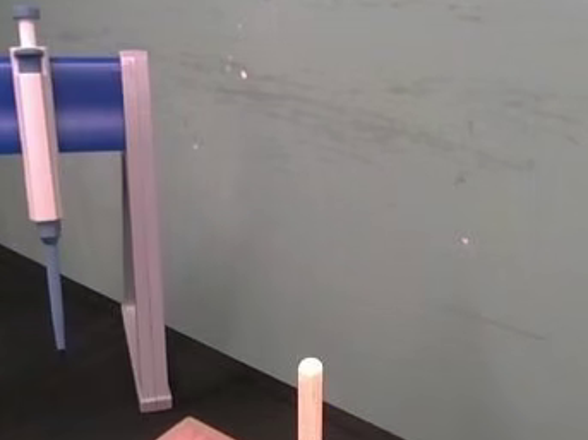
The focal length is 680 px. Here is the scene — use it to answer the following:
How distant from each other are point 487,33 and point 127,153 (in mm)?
387

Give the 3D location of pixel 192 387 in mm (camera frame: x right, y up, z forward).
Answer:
(-88, -146, 574)

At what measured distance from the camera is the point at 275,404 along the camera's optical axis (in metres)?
0.561

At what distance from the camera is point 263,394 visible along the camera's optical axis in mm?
572

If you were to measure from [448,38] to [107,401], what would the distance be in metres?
0.486

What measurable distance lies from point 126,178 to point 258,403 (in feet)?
0.707

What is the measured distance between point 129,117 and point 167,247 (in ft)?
1.848

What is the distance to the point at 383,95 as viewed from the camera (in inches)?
30.16

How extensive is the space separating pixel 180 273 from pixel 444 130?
19.38 inches

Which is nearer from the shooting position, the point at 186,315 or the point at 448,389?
the point at 448,389

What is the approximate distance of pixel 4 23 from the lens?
44.33 inches

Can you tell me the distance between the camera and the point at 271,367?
991mm

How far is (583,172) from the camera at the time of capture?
0.667 meters

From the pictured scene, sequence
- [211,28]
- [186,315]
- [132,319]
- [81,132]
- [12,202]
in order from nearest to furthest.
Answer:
1. [81,132]
2. [132,319]
3. [211,28]
4. [186,315]
5. [12,202]

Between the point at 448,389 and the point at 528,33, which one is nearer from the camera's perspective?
the point at 528,33

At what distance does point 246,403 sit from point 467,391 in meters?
0.356

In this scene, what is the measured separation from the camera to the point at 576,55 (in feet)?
2.117

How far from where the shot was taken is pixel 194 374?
23.34 inches

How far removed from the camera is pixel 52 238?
0.480 m

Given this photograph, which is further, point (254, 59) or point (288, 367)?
point (288, 367)

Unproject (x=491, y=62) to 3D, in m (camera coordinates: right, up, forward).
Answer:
(0.195, 0.156, 0.690)

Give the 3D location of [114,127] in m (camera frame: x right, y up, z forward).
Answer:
(-0.134, 0.069, 0.504)

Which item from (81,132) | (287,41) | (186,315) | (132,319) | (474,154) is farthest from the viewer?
(186,315)
